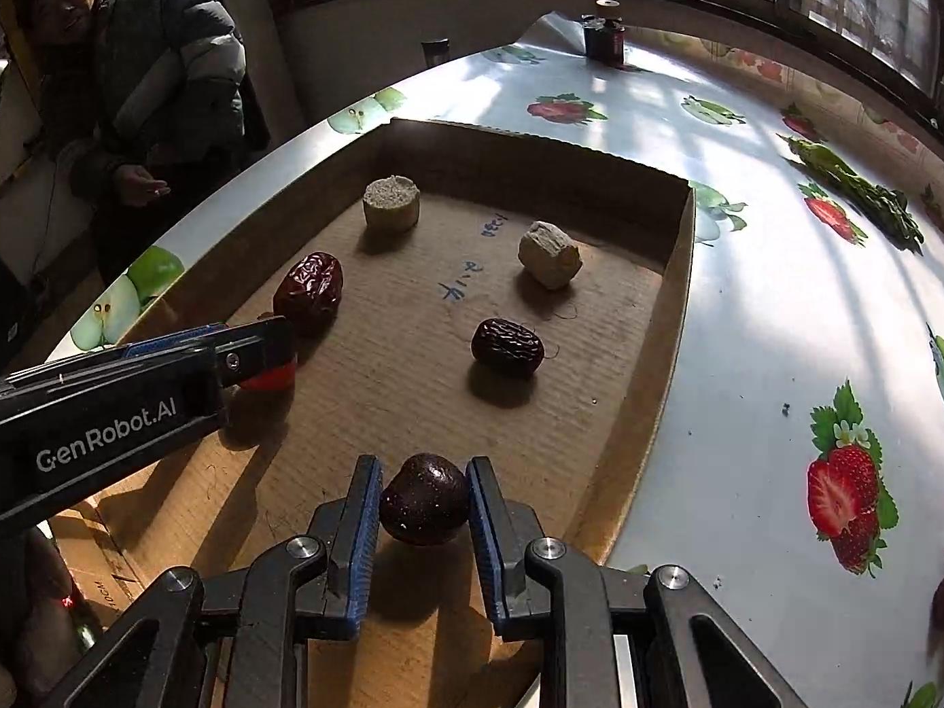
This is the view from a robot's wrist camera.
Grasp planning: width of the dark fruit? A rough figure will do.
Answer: about 2 centimeters
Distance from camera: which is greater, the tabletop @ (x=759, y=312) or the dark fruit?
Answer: the tabletop
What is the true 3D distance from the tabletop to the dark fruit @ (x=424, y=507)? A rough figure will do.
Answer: about 19 centimeters
